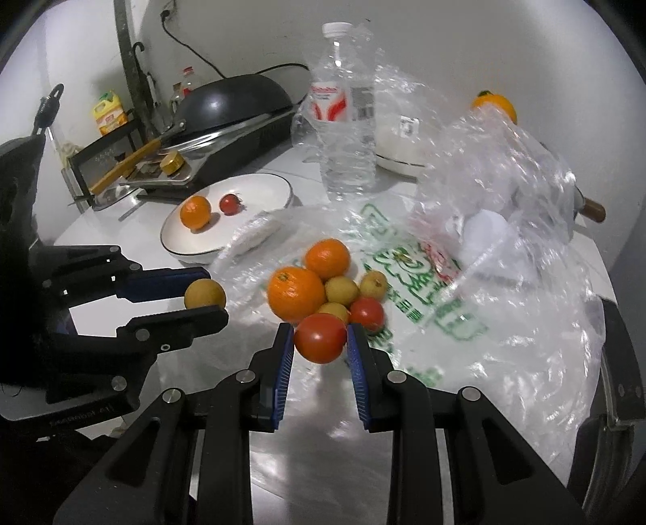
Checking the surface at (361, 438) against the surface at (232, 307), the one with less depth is the surface at (361, 438).
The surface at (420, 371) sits 0.151 metres from the camera.
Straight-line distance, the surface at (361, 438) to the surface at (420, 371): 0.061 metres.
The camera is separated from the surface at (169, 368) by 0.169 metres.
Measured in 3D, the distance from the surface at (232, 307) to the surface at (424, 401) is 0.173 metres.
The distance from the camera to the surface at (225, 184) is 0.346 metres.
